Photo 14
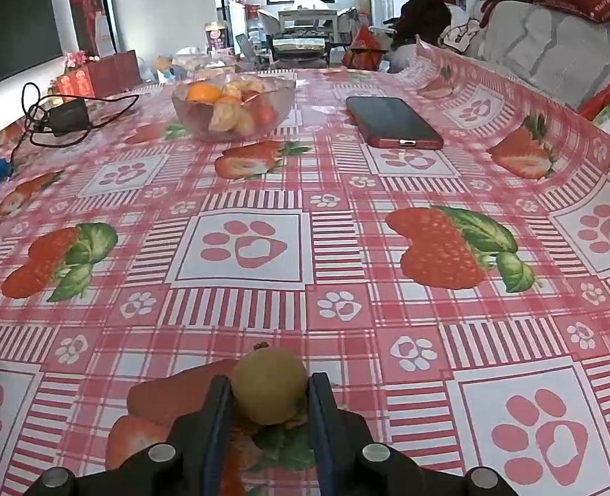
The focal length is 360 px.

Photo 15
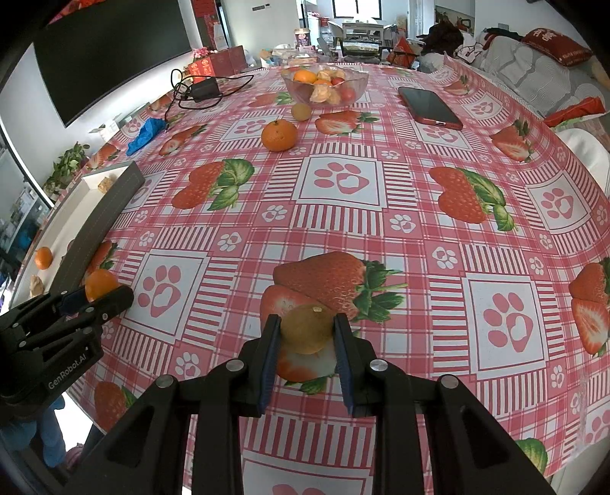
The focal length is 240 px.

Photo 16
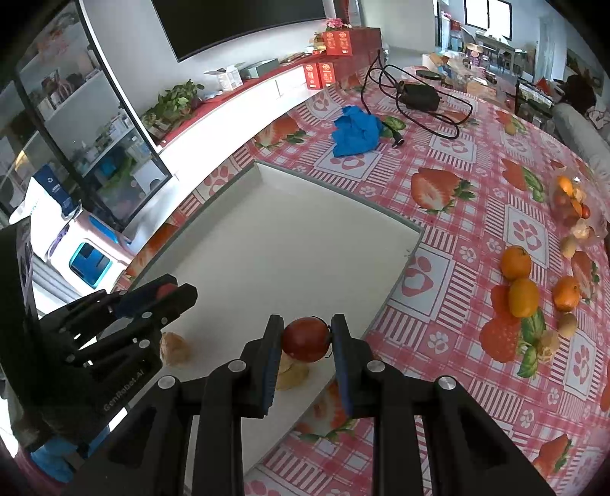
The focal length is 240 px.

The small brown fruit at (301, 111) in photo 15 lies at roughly 10.1 inches from the camera.
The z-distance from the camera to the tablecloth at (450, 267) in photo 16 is 7.4 inches.
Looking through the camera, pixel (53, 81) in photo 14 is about 86.0 inches away.
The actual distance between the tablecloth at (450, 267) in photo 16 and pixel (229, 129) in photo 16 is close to 68.4 inches.
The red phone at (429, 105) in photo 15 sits 10.6 inches from the camera.
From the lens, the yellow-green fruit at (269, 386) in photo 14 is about 4.1 inches away.
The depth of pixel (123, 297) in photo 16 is 5.3 inches.
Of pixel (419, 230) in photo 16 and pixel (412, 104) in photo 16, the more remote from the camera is pixel (412, 104) in photo 16.
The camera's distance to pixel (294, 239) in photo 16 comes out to 9.1 inches.
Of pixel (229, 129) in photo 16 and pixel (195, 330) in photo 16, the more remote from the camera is pixel (229, 129) in photo 16.
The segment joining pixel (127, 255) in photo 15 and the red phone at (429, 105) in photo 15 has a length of 17.3 inches.
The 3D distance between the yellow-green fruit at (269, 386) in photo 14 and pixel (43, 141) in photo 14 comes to 23.3 inches.
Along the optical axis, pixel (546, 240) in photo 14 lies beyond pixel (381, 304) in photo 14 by 1.6 inches.
